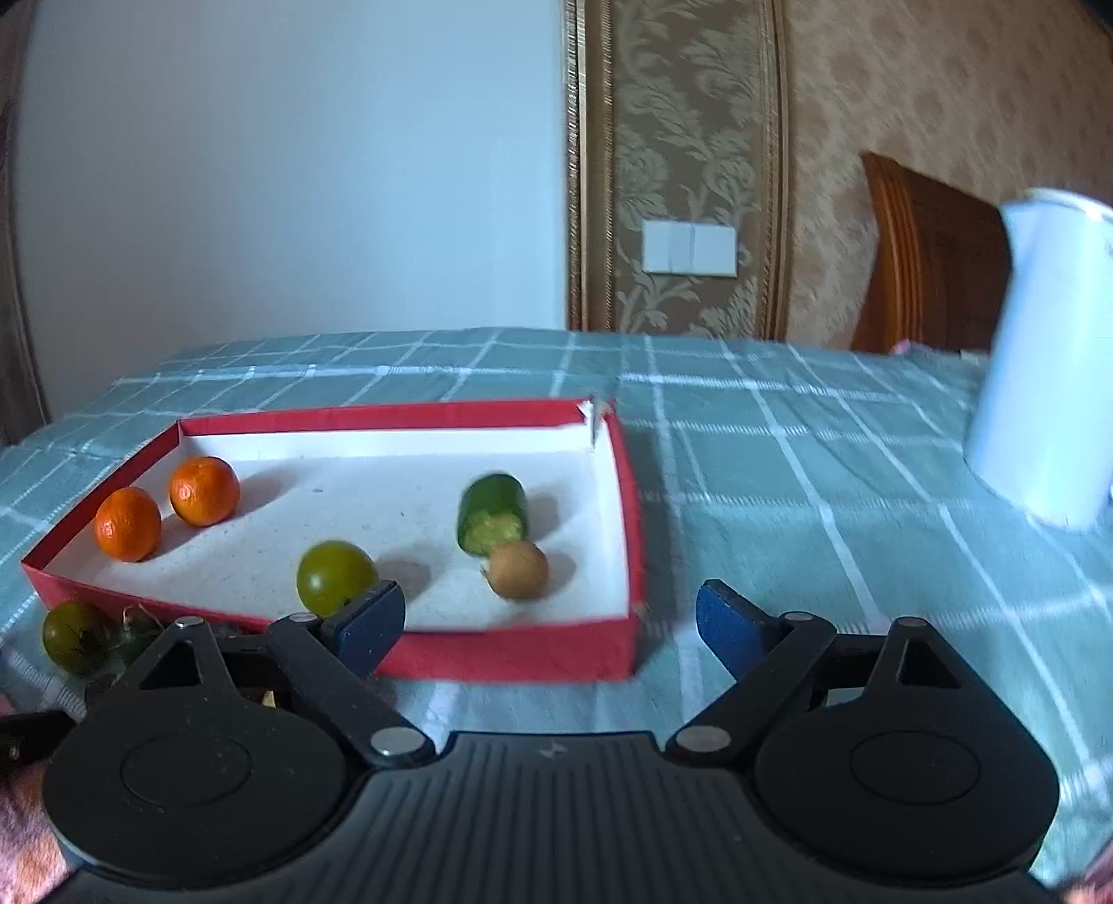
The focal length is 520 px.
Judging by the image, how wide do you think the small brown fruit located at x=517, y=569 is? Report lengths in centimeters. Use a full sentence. From the image, the width of the small brown fruit located at x=517, y=569 is estimated at 2.7 cm.
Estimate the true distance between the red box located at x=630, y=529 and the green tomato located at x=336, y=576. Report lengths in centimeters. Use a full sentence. Going straight from the red box located at x=630, y=529 to the green tomato located at x=336, y=576 covers 12.0 cm.
